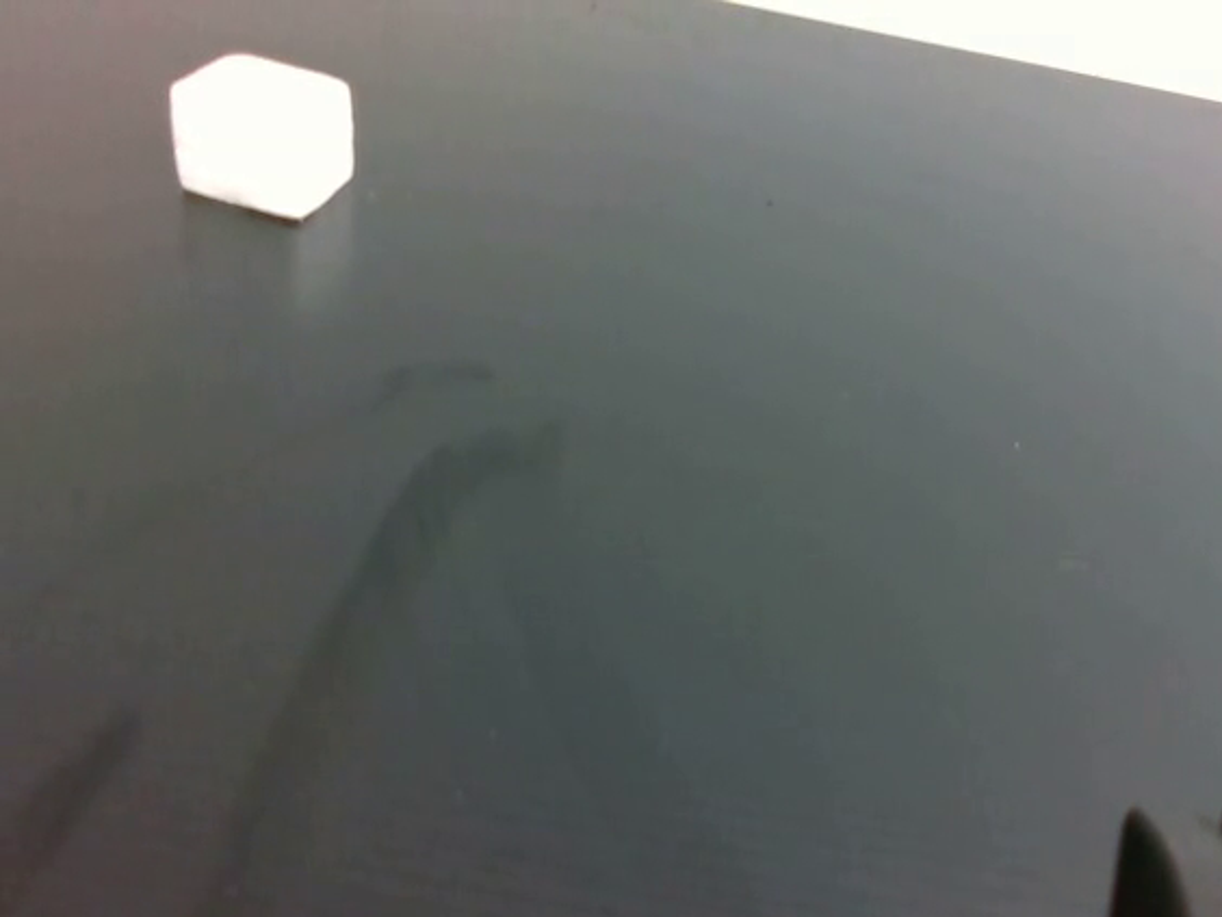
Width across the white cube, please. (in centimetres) About 4.5 cm.
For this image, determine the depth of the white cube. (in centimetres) I'd say 32.0 cm.
